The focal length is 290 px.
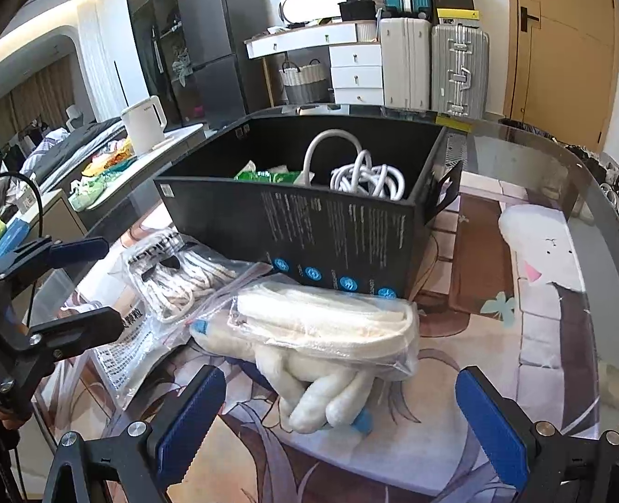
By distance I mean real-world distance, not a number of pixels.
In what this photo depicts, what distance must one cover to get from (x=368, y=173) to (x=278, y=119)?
0.126 meters

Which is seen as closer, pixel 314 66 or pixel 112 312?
pixel 112 312

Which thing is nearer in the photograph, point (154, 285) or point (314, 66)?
point (154, 285)

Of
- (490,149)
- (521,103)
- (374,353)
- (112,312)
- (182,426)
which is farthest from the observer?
(521,103)

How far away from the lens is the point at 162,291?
0.485 feet

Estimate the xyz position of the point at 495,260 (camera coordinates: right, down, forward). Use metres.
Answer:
(0.128, 0.003, 0.166)

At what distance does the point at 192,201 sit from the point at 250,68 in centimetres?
229.9

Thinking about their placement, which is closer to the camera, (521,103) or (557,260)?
(557,260)

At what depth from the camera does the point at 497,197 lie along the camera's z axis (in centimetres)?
22.2

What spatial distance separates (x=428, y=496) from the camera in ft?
0.249

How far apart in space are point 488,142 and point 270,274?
384mm

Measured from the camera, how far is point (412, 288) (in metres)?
0.155

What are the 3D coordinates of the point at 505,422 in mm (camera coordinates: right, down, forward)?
(55, 47, 55)

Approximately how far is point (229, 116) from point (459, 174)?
97.36 inches

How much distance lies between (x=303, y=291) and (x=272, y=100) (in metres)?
2.440

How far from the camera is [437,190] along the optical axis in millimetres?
153

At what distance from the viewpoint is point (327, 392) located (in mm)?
96

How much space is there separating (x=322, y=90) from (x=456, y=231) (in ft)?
6.744

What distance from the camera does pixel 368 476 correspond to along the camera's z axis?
0.089 meters

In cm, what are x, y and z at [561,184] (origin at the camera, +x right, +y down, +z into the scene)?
(30.7, -10.0, 24.3)

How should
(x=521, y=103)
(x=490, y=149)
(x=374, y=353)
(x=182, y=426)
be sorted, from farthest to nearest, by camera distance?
1. (x=521, y=103)
2. (x=490, y=149)
3. (x=374, y=353)
4. (x=182, y=426)

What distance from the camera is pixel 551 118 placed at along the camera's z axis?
140.0 centimetres

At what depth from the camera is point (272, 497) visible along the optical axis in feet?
0.287
